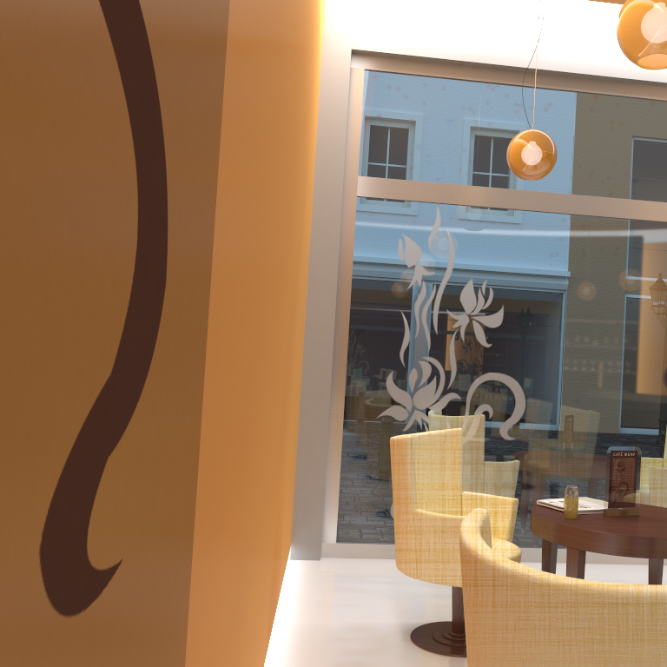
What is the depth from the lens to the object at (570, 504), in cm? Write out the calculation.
Opposite edges: (571, 485), (570, 519)
Real size across the line of sight: about 15.9 cm
Size in the image = sqrt((571 - 570)^2 + (519 - 485)^2) = 34 px
Focal length: about 770 px
Depth = focal length * real size / size in the image = 770 * 15.9 / 34 = 360.1 cm
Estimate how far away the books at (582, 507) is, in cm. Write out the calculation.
Opposite edges: (537, 504), (603, 501)
Real size across the line of sight: about 33.5 cm
Size in the image = sqrt((603 - 537)^2 + (504 - 501)^2) = 66 px
Depth = focal length * real size / size in the image = 770 * 33.5 / 66 = 390.8 cm
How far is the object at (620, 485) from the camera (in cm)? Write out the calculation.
Opposite edges: (624, 446), (621, 516)
Real size across the line of sight: about 34.0 cm
Size in the image = sqrt((624 - 621)^2 + (516 - 446)^2) = 70 px
Depth = focal length * real size / size in the image = 770 * 34.0 / 70 = 374.0 cm
